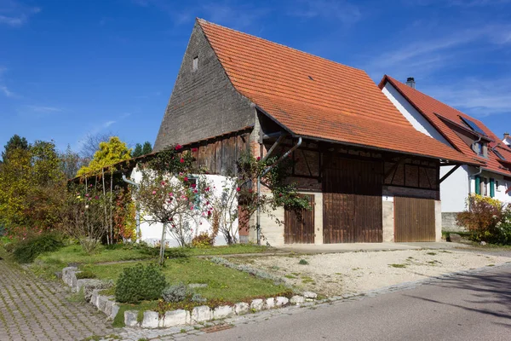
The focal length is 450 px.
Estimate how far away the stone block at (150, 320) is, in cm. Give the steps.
Opposite edges: (142, 321), (159, 321)
Physical size ≈ 22.7 cm
Apparent size = 159 - 142 = 17 px
Distance = focal length × physical size / apparent size = 450 × 22.7 / 17 = 600.9 cm
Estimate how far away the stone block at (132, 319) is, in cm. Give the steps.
Opposite edges: (131, 310), (131, 326)
Physical size ≈ 21.1 cm
Apparent size = 326 - 310 = 16 px
Distance = focal length × physical size / apparent size = 450 × 21.1 / 16 = 593.4 cm
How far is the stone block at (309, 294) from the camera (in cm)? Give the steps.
Opposite edges: (303, 294), (317, 295)
Physical size ≈ 24.6 cm
Apparent size = √((317 - 303)² + (295 - 294)²) = 14 px
Distance = focal length × physical size / apparent size = 450 × 24.6 / 14 = 790.7 cm
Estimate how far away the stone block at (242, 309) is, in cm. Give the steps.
Opposite edges: (234, 308), (249, 308)
Physical size ≈ 22.4 cm
Apparent size = 249 - 234 = 15 px
Distance = focal length × physical size / apparent size = 450 × 22.4 / 15 = 672.0 cm
